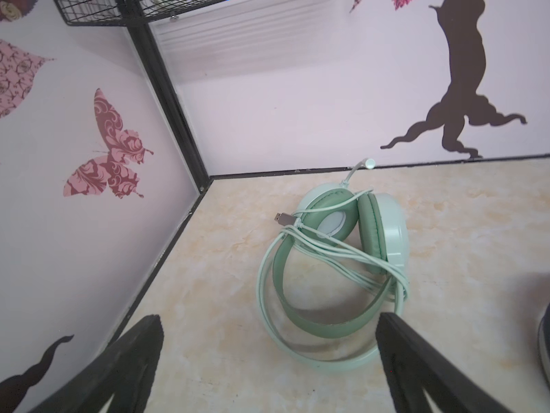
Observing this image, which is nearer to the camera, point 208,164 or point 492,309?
point 492,309

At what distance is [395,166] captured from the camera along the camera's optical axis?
52.4cm

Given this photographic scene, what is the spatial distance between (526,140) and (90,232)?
0.814 m

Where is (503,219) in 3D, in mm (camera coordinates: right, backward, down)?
(340, -359, 17)

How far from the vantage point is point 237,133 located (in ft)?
1.817

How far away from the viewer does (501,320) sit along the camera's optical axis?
0.267 m

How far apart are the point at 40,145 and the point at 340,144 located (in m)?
0.526

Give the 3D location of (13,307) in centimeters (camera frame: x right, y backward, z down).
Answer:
(-31.8, -27.3, 11.4)

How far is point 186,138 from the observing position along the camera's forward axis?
55.3cm

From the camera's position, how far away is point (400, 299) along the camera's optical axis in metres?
0.251

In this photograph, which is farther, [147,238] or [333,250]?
[147,238]

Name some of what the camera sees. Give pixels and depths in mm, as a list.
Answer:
- mint-green headphones (344, 250): 277 mm

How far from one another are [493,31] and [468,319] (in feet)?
1.413

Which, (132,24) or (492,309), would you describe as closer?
(492,309)

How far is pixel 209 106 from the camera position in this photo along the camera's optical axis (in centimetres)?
52.3

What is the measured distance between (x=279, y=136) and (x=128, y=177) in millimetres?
329

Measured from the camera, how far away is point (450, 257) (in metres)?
0.330

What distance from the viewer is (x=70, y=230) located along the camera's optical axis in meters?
0.333
